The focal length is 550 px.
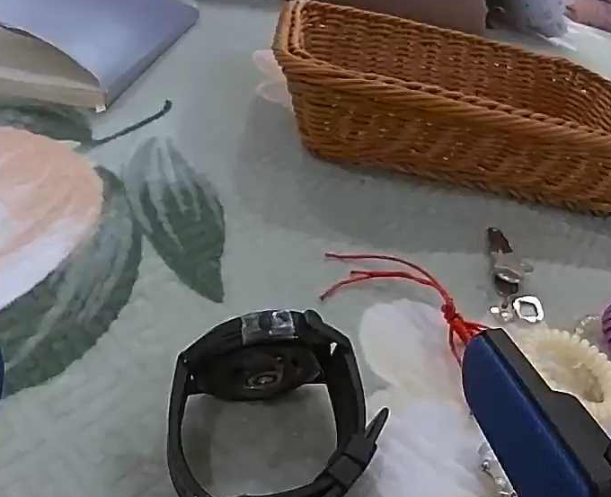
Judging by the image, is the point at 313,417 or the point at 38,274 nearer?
the point at 313,417

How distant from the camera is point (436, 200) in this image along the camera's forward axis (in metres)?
0.322

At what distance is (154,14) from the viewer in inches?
18.25

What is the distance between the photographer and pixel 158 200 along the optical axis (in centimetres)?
27.1

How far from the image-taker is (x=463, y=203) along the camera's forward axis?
0.326 metres

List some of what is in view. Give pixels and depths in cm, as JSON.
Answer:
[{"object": "black watch", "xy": [270, 421], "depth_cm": 18.3}]

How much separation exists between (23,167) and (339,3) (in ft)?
1.824

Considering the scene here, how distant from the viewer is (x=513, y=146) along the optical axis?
30.7 centimetres

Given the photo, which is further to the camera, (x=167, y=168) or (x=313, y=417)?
(x=167, y=168)

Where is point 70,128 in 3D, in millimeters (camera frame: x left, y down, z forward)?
(143, -72, 312)

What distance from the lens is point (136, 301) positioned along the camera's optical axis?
0.215 m

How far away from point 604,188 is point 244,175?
233 mm

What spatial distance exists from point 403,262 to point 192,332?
111 millimetres

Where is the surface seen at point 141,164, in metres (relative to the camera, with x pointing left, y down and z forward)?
(0.090, -0.045, 0.293)

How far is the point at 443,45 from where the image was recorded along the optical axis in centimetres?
43.2

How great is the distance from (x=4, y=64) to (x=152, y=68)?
0.392 ft

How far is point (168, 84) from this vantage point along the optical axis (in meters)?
0.394

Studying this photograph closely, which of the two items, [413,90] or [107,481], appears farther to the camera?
[413,90]
